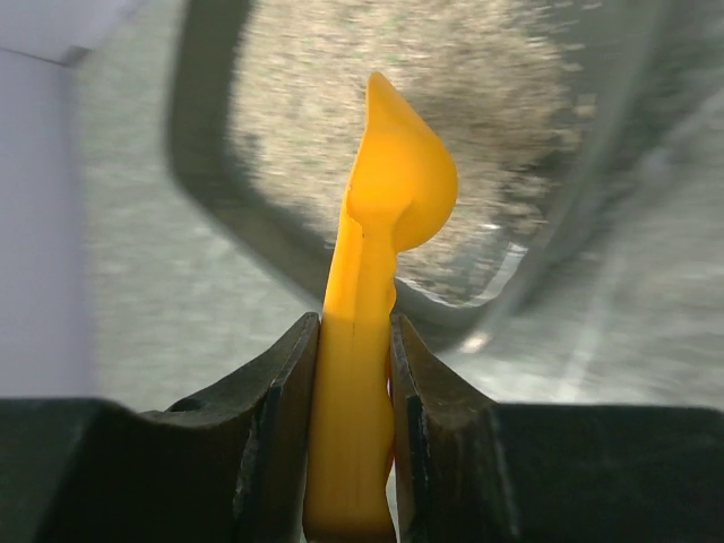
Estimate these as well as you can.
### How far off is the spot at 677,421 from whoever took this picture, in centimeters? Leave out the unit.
3.3

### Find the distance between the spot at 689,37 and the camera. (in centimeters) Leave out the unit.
21.5

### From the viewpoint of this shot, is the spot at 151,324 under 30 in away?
yes

